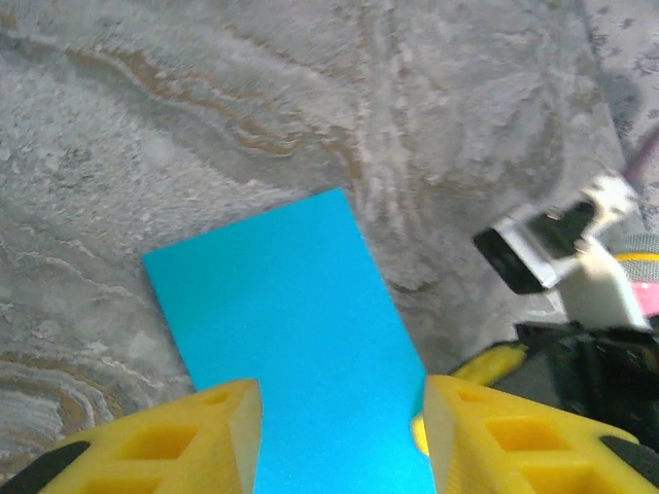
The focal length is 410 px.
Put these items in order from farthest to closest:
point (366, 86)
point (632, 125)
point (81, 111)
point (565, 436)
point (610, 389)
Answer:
1. point (632, 125)
2. point (366, 86)
3. point (610, 389)
4. point (81, 111)
5. point (565, 436)

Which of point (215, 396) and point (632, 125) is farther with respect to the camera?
point (632, 125)

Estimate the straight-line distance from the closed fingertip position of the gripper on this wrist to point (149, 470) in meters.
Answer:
0.04

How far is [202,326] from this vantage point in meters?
0.15

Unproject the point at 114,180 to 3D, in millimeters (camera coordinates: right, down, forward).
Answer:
(-80, -24, 146)

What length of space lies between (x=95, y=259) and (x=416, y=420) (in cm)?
15.2

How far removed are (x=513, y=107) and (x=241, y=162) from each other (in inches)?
9.66

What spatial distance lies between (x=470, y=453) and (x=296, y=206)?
0.14 metres

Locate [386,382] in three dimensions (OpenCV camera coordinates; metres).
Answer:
(0.024, 0.063, 0.188)

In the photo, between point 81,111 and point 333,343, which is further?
point 333,343

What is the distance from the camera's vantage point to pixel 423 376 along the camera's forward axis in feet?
0.65

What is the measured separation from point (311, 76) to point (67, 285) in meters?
0.15

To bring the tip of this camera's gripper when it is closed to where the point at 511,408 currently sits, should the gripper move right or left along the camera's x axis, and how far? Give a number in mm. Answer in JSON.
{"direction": "right", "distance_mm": 30}

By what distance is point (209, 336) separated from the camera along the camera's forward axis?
155 mm

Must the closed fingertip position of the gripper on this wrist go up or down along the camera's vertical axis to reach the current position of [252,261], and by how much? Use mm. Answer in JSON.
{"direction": "up", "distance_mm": 29}

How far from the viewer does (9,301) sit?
0.12 metres

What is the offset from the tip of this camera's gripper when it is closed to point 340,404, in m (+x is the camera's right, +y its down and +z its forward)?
(0.001, 0.034, 0.083)

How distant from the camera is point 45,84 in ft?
0.45

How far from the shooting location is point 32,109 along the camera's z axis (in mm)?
134

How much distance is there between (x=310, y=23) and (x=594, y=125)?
346 millimetres

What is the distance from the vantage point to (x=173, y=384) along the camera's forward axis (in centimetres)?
14.8

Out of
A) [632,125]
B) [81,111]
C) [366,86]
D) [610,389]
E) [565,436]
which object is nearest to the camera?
[565,436]

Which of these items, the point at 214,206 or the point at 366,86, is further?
the point at 366,86

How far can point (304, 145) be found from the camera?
19.7 cm

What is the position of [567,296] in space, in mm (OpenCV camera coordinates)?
(117, 25, 201)

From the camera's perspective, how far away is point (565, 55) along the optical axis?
396mm

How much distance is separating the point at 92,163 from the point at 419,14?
0.743ft
